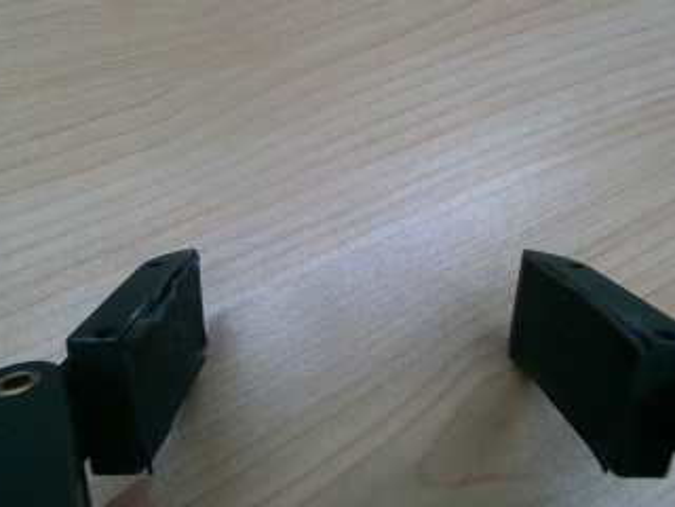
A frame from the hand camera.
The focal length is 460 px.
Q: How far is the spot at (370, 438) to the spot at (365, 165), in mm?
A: 72 mm.
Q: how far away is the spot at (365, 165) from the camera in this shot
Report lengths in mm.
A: 131 mm.
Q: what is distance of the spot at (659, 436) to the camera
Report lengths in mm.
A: 64 mm.
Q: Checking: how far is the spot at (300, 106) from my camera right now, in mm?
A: 141 mm.
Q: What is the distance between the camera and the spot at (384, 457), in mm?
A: 93 mm.
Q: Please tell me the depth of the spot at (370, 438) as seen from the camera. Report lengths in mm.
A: 95 mm.
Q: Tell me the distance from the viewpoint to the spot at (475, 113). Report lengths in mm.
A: 143 mm.
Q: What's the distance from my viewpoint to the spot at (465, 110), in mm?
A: 143 mm.
